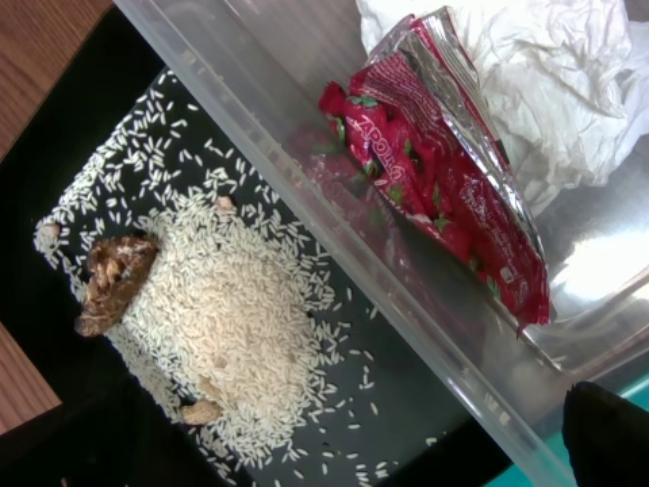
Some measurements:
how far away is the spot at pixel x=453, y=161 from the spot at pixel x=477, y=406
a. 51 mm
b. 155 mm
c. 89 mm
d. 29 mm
c
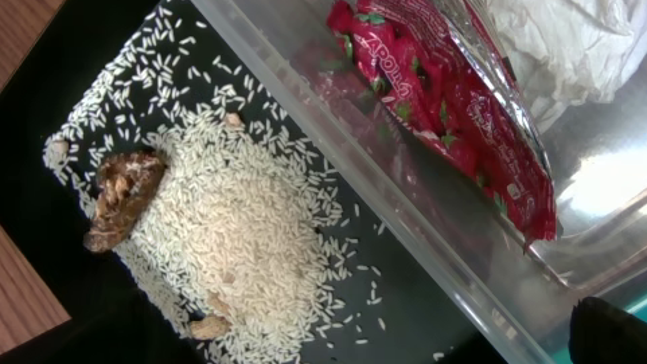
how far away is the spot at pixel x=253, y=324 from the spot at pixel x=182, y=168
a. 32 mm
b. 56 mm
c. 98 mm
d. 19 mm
c
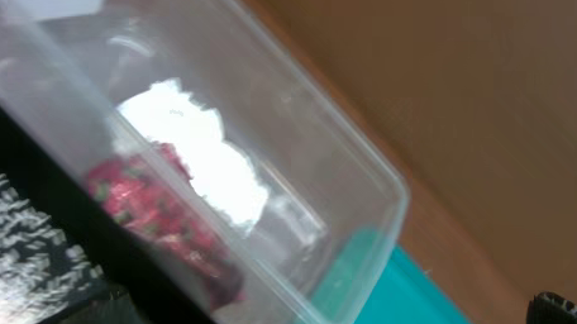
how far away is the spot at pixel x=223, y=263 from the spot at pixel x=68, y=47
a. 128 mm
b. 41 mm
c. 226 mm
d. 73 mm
c
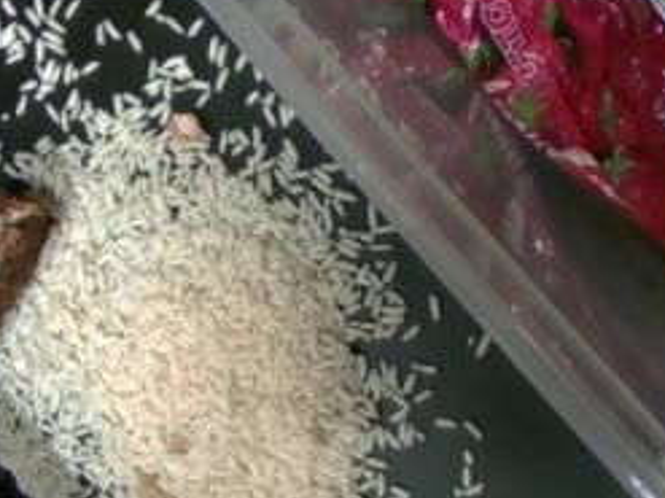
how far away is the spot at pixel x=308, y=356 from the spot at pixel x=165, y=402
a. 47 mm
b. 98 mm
a
